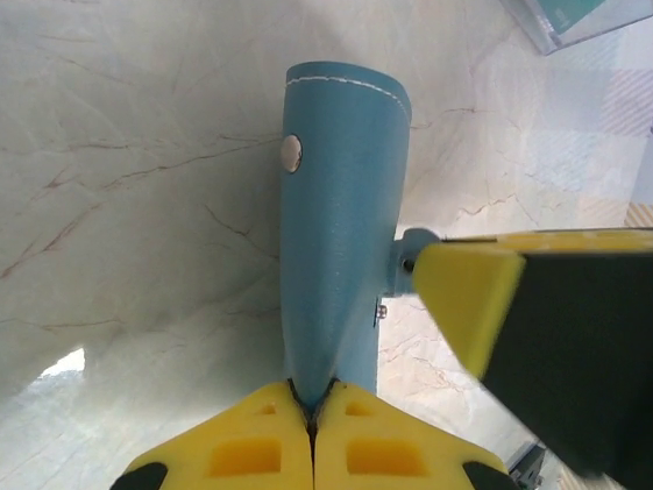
(1) the camera and pixel (397, 45) less than 23 cm apart?
(A) Yes (B) No
Solution: A
(2) What's the distance from my viewpoint to pixel (345, 82)?
(A) 8 cm (B) 4 cm
Solution: A
(3) How much distance separates the camera from pixel (325, 398)?
(A) 8 cm (B) 4 cm (C) 17 cm
Solution: A
(4) How far does the camera sit from pixel (187, 402)?
(A) 12 cm (B) 24 cm
Solution: A
(5) From where this photo was taken, how far away is pixel (103, 313)?
(A) 10 cm (B) 2 cm (C) 21 cm (D) 5 cm
Solution: A
(6) Quick check: how far is pixel (397, 45) from pixel (116, 34)?
(A) 2 cm (B) 10 cm (C) 5 cm
Solution: B
(7) How far is pixel (305, 174) from where the picture was taken?
(A) 3 cm (B) 5 cm (C) 8 cm
Solution: C
(8) Pixel (116, 34) — depth?
(A) 4 cm (B) 9 cm (C) 1 cm (D) 2 cm
Solution: B
